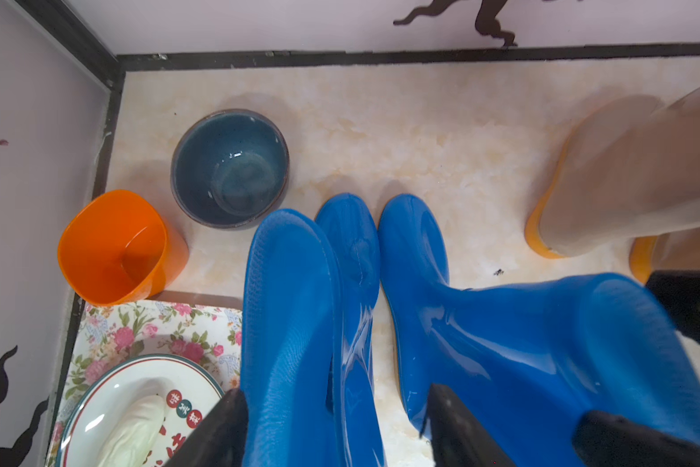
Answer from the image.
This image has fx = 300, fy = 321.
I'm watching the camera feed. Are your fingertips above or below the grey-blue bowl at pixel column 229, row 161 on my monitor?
below
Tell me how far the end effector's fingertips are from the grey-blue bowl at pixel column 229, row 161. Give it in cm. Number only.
36.6
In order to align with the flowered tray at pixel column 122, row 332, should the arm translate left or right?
left
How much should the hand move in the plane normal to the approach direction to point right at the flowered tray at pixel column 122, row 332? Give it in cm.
left: 26.3, down: 18.0
